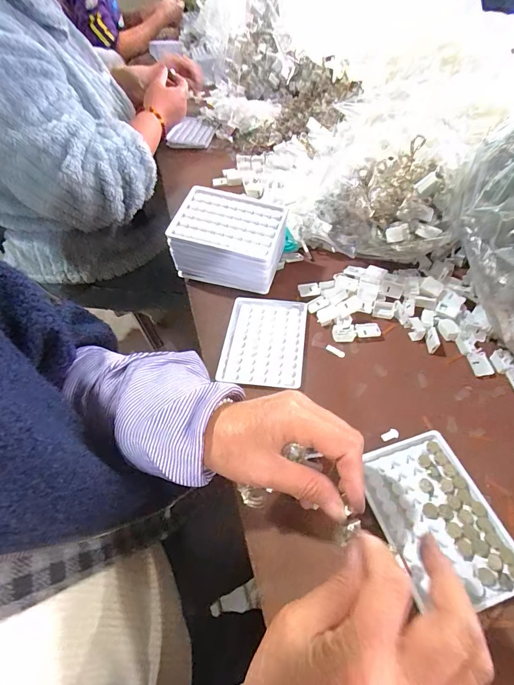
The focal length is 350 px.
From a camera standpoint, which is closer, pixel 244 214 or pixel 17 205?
pixel 244 214

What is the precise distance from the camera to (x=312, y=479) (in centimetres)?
24.6

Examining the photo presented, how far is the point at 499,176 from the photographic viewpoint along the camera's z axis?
1.168ft

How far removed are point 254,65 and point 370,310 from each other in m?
0.79

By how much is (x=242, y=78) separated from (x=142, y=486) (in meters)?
0.95

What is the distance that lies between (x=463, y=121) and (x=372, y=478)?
56.4 centimetres

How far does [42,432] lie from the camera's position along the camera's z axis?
21.9 cm

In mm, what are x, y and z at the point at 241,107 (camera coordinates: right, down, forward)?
(-35, -541, 809)

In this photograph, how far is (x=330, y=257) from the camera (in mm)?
523

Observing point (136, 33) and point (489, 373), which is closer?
point (489, 373)

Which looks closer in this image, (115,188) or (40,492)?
(40,492)

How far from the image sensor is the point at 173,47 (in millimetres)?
1178

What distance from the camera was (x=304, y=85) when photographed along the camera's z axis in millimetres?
851

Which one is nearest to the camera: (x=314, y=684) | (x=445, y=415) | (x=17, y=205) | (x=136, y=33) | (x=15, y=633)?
(x=314, y=684)

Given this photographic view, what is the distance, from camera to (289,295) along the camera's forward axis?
0.46 m

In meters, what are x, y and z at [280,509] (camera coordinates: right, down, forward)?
(0.022, 0.147, 0.308)

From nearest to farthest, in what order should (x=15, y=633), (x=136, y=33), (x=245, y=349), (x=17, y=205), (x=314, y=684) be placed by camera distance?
(x=314, y=684), (x=15, y=633), (x=245, y=349), (x=17, y=205), (x=136, y=33)

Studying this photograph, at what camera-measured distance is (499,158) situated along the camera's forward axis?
14.65 inches

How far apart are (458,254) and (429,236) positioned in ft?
0.30

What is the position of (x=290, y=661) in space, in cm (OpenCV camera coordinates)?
(1.8, 16.5, 18.0)

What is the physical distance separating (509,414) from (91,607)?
404 millimetres

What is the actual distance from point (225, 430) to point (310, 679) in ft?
0.46

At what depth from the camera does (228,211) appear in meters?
0.44
